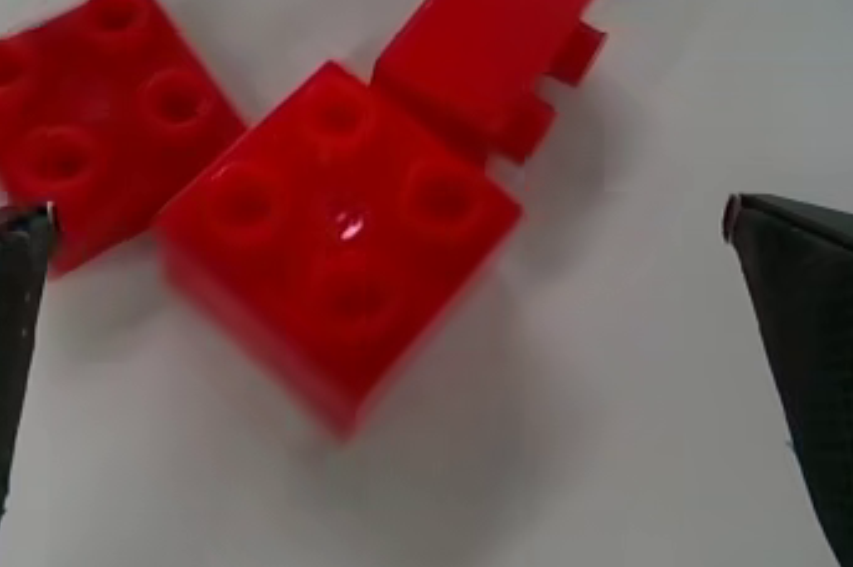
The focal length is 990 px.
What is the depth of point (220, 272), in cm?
12.3
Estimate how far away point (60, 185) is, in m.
0.13
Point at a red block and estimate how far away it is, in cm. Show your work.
Position in the image: (334, 227)
Opposite edges: (237, 144), (431, 322)
Size in the image = sqrt((431 - 237)^2 + (322 - 144)^2) = 263 px
Physical size ≈ 3.4 cm
Depth = focal length * physical size / size in the image = 990 * 3.4 / 263 = 12.8 cm
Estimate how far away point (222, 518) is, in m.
0.14
